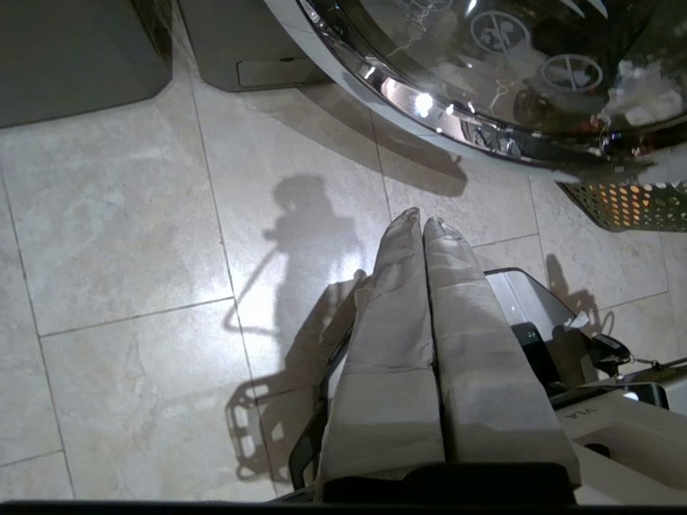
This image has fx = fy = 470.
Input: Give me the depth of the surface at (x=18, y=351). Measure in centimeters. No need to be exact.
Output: 86
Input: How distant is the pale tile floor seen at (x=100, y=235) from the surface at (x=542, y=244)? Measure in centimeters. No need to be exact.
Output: 90
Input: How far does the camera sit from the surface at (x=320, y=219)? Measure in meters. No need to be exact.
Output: 0.94
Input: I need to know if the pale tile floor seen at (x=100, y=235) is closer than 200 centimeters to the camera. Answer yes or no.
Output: yes
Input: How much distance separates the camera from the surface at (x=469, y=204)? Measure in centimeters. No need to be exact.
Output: 99
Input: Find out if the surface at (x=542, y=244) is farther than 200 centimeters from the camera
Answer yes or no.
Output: no
